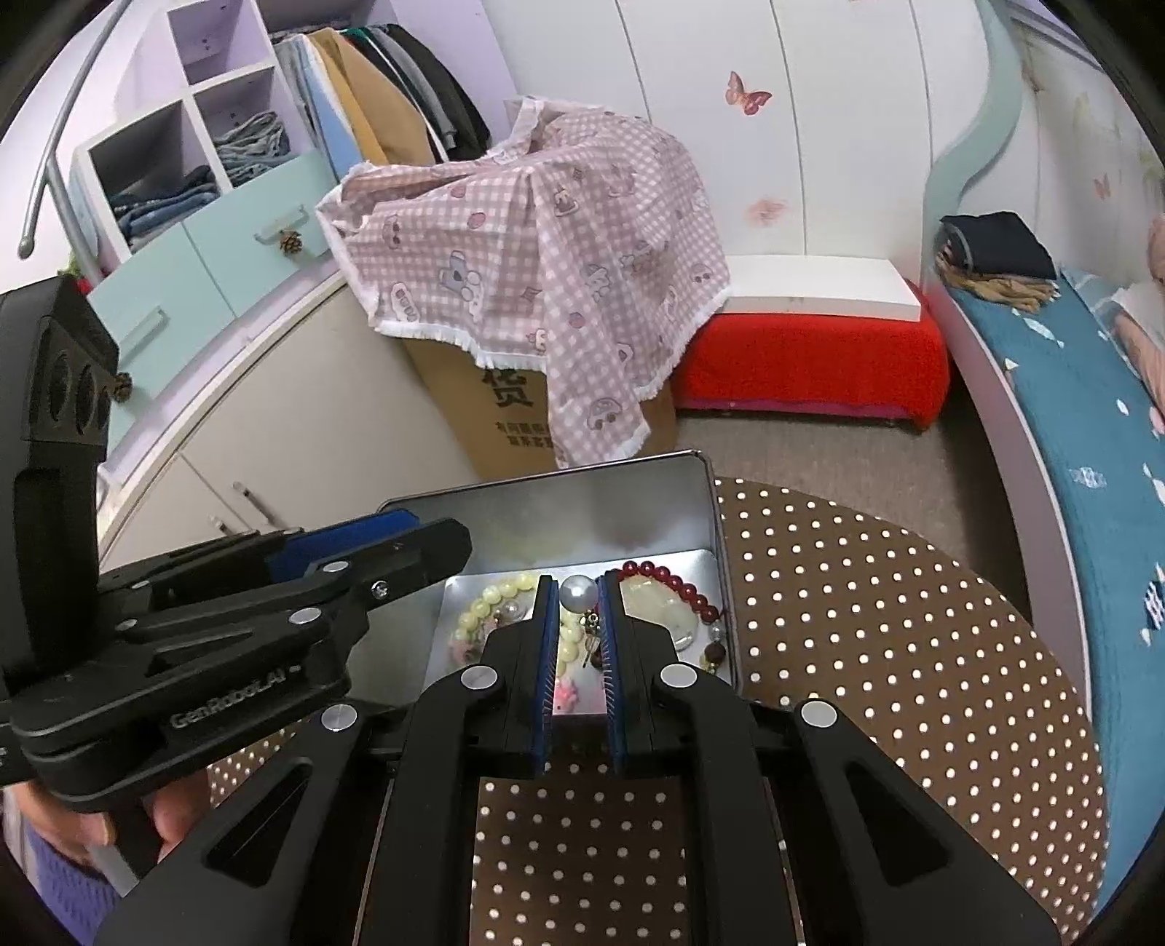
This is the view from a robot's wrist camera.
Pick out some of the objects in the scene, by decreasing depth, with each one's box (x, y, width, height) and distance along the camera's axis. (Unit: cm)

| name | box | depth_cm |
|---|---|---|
| brown cardboard box | [402, 340, 274, 140] | 96.9 |
| red cloth | [672, 289, 278, 140] | 94.2 |
| white flat box | [723, 255, 198, 67] | 88.5 |
| pink checkered cloth | [317, 98, 412, 368] | 61.7 |
| silver metal box | [348, 451, 393, 254] | 18.5 |
| dark red bead bracelet | [620, 560, 101, 64] | 17.9 |

